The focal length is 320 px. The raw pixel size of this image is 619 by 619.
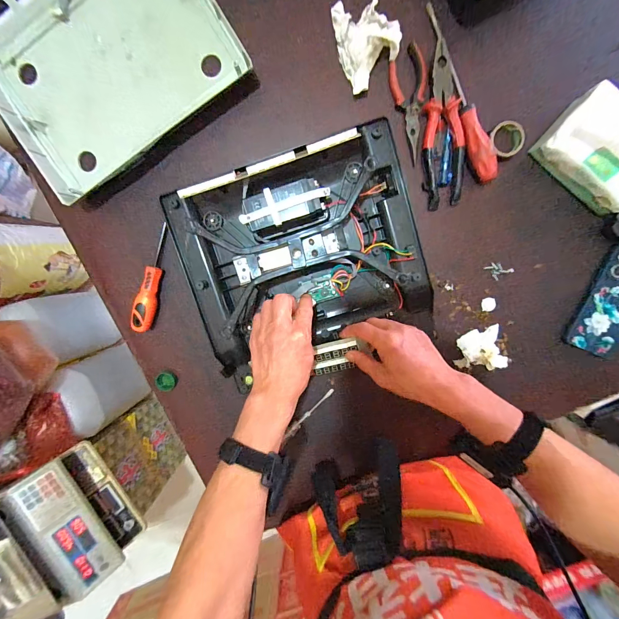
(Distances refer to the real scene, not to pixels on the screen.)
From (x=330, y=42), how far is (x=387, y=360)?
18.33 inches

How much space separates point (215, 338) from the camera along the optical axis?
0.478m

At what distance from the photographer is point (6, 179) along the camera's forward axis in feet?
3.712

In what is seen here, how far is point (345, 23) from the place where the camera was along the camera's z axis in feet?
1.415

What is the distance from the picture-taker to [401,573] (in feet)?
1.055

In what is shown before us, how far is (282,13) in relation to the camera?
0.468 m

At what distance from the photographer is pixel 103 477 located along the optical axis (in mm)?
893

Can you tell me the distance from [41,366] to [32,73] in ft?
2.364

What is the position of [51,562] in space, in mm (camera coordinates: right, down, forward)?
(-618, 605, 752)

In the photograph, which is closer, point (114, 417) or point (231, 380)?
point (231, 380)

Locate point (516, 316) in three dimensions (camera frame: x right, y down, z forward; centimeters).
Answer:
(32.0, 1.1, 49.1)

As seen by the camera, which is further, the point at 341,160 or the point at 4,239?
the point at 4,239

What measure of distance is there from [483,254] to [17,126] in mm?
734

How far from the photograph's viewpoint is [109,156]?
49.9 centimetres

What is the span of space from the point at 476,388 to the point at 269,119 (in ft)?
1.570

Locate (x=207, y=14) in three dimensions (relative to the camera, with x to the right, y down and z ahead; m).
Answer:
(-0.148, -0.427, 0.458)

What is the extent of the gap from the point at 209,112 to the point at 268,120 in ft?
0.292

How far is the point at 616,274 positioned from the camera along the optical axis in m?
0.470

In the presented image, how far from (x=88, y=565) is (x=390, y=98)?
1202 millimetres

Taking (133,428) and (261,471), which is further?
(133,428)

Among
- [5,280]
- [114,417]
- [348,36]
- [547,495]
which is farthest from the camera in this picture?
[114,417]

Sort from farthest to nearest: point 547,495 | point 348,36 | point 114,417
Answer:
point 114,417 > point 348,36 > point 547,495

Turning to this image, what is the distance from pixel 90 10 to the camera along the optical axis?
46.9cm
